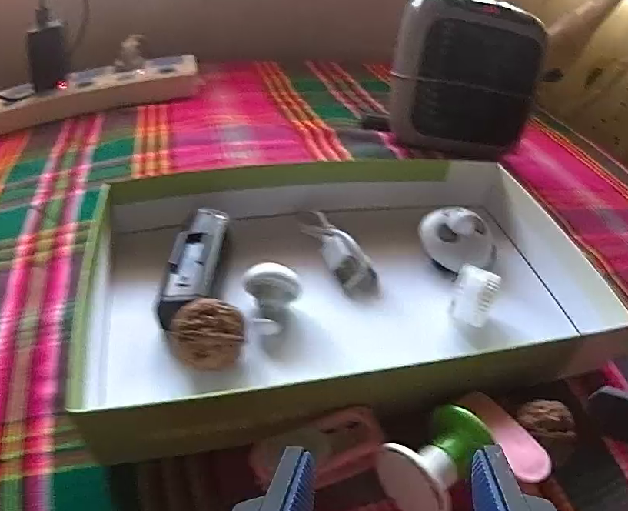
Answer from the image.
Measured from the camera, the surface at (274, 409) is 154 mm away.
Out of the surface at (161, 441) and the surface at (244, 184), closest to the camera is the surface at (161, 441).
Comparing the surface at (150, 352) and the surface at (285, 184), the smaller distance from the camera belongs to the surface at (150, 352).
